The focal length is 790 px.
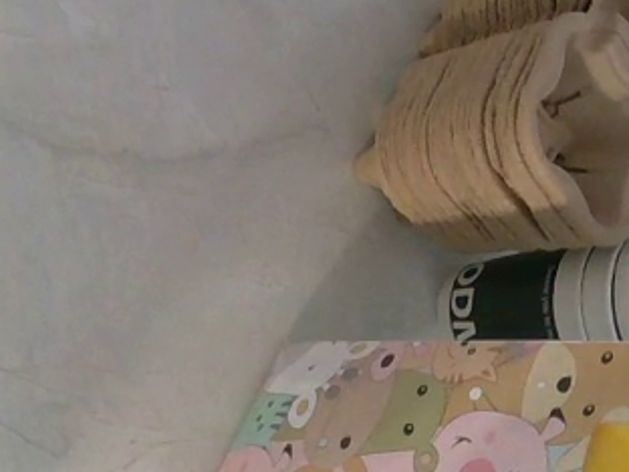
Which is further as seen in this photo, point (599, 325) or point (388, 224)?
point (388, 224)

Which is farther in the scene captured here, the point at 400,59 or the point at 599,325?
the point at 400,59

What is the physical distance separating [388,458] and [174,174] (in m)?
0.18

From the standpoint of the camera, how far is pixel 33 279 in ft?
1.17

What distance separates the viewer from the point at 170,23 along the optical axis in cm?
41.7

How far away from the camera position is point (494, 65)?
0.41 m

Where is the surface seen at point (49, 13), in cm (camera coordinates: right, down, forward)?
(-13.1, -11.0, 37.2)

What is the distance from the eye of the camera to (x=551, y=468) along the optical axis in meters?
0.28

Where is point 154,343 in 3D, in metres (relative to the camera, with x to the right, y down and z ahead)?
(-0.080, 0.053, 0.394)

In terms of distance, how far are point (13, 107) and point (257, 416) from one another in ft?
0.64

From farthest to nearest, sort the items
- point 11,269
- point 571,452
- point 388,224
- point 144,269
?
1. point 388,224
2. point 144,269
3. point 11,269
4. point 571,452

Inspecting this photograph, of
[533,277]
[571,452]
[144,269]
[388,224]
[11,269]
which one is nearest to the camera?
[571,452]

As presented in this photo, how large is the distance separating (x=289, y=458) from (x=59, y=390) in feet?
0.36

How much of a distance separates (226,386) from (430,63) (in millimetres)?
215

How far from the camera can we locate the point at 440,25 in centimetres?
50.7

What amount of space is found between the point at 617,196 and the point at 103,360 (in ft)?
0.90

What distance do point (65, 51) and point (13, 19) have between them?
3.0 centimetres

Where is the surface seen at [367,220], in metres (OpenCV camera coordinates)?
(0.032, -0.010, 0.496)

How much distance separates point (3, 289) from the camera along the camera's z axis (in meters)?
0.35

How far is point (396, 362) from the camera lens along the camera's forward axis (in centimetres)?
36.4

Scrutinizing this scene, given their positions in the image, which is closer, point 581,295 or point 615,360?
point 615,360

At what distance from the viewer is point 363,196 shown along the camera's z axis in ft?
1.63

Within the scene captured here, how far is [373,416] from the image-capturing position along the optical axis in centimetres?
34.7
